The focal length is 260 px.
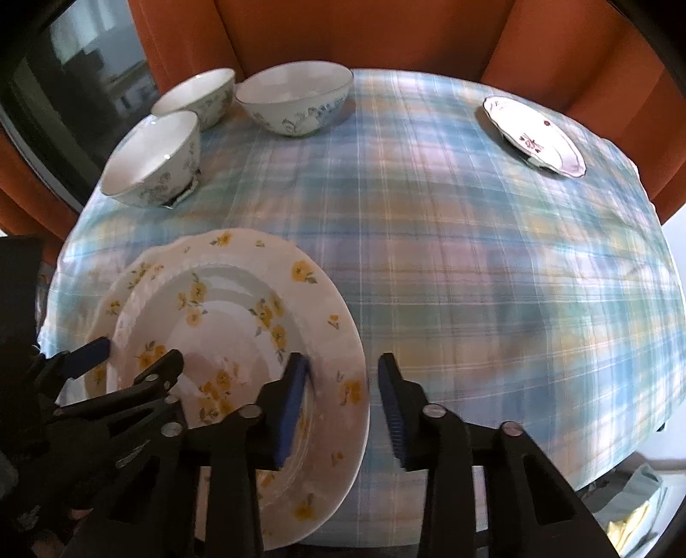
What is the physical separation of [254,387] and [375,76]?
1.486 ft

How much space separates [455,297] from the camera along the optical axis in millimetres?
193

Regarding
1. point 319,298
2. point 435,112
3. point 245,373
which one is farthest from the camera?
point 435,112

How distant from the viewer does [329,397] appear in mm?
111

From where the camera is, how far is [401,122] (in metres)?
0.272

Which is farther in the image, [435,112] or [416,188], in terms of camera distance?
[435,112]

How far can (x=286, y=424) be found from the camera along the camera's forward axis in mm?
77

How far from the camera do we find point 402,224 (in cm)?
21.7

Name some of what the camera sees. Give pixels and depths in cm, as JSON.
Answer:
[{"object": "table", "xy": [471, 258], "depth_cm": 20.5}]

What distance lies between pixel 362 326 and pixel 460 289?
8.4 cm

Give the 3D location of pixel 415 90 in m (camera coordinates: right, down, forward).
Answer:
(0.115, -0.316, 0.309)

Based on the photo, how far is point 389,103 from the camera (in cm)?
29.1

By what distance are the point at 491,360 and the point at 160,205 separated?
355mm

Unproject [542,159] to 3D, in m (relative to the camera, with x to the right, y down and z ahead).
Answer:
(0.249, -0.167, 0.225)

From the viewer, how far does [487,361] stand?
0.174 metres

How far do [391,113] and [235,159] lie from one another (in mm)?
205

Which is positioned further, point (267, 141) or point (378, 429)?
point (267, 141)

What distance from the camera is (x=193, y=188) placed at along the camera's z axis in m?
0.242
